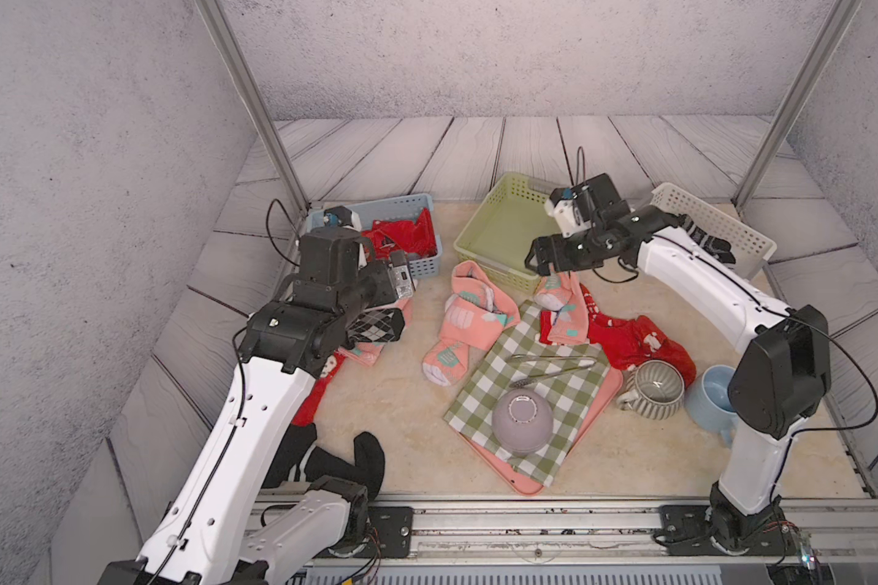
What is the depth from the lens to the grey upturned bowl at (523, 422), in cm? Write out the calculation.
Physical size ~ 11.5 cm
Edge pixels: (491, 422), (555, 422)
Size in pixels = 555 - 491 = 64 px
Focal length ~ 460 px
Depth = focal length * physical size / size in pixels = 460 * 11.5 / 64 = 82.7 cm
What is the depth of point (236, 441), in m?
0.413
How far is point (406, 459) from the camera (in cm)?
82.9
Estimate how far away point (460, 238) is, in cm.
105.9
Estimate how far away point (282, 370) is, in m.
0.447
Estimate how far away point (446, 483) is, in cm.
80.5
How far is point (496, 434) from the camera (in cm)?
83.2
